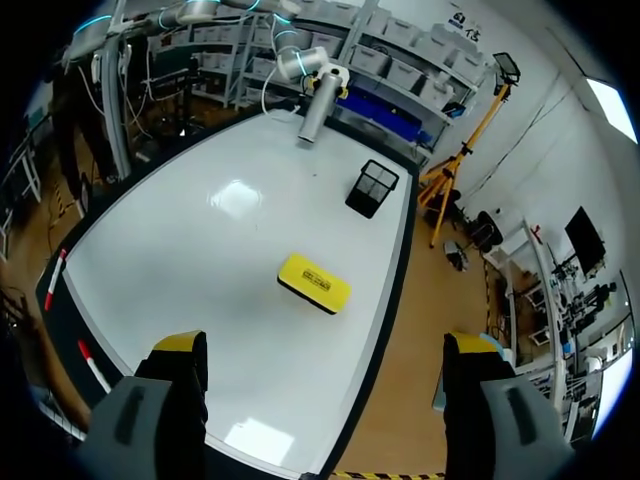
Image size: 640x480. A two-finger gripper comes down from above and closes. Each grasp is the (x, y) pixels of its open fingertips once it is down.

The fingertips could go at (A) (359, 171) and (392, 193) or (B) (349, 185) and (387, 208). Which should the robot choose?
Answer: A

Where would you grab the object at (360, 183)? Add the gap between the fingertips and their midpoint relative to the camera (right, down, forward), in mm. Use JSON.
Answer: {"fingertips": [[358, 172], [392, 193]], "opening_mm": 90, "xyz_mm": [111, -136, 441]}

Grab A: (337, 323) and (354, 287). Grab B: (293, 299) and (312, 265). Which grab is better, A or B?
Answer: B

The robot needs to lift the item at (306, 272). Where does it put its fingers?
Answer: [[300, 310], [323, 266]]

